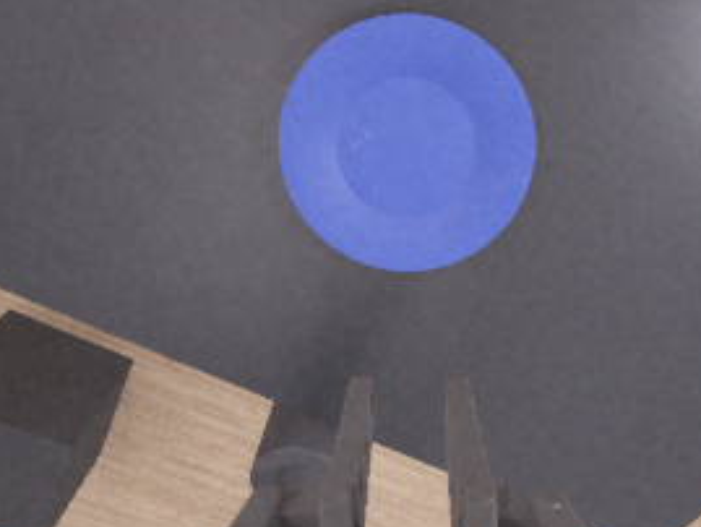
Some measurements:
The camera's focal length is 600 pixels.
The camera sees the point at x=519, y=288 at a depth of 44.1 cm.
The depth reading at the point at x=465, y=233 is 41.4 cm.
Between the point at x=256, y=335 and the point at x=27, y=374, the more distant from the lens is the point at x=27, y=374.
